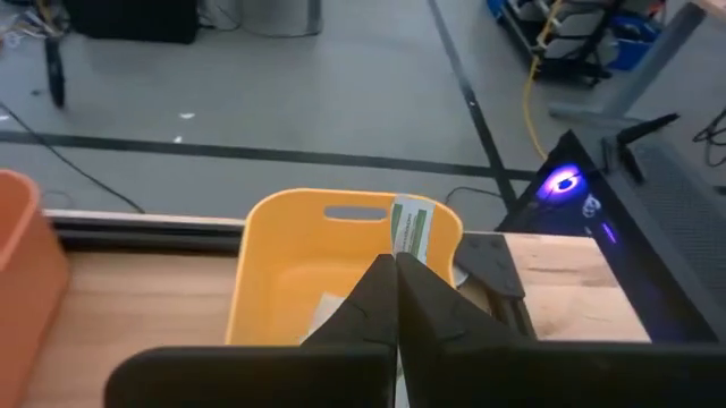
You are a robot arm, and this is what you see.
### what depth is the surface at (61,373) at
23.0 cm.

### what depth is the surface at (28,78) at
168.7 cm.

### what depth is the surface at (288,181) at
149.3 cm.

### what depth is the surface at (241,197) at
140.7 cm.

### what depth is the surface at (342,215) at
27.4 cm.

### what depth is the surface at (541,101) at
218.4 cm.

